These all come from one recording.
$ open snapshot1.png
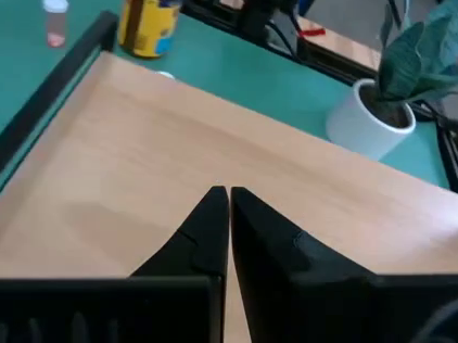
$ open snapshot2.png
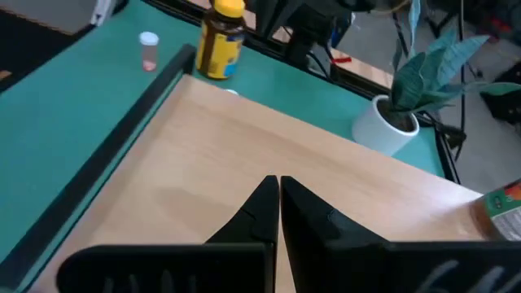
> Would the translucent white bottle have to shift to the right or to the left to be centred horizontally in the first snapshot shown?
right
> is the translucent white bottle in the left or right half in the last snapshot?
left
